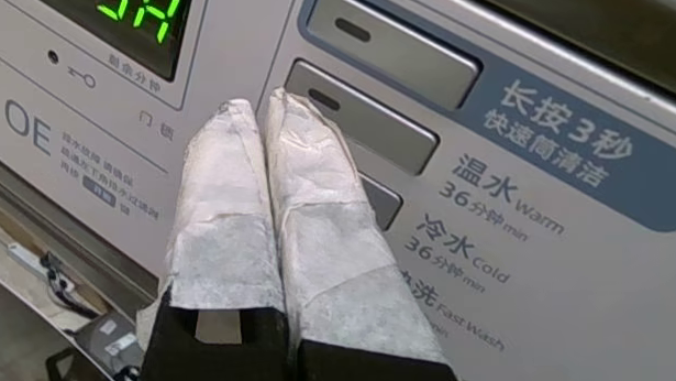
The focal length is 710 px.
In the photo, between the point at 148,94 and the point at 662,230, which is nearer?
the point at 662,230

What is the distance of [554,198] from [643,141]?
0.017 metres

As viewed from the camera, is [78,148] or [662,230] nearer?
[662,230]

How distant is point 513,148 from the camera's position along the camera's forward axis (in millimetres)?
119

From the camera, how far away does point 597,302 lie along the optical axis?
12.9cm

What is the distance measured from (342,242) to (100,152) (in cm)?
9.3

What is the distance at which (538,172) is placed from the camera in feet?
0.391

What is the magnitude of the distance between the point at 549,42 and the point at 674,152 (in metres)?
0.023

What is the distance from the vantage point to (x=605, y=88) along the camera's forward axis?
107mm

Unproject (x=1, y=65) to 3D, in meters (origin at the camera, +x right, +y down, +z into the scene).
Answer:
(-0.084, -0.031, 0.167)

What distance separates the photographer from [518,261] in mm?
131

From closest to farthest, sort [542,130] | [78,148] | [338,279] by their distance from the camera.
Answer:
[338,279]
[542,130]
[78,148]

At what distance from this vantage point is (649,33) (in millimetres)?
101

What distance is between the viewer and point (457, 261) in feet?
0.450

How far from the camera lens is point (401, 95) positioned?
122 mm

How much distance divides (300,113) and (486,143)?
3.0cm

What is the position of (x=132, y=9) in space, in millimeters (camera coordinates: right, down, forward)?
(-41, -36, 136)

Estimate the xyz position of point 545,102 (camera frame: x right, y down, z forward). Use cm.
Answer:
(3.0, -1.3, 11.2)

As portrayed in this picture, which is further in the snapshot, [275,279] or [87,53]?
[87,53]

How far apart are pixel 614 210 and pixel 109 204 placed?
0.377 feet

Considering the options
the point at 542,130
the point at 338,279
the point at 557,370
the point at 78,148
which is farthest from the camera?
the point at 78,148

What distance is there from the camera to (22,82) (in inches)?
6.54
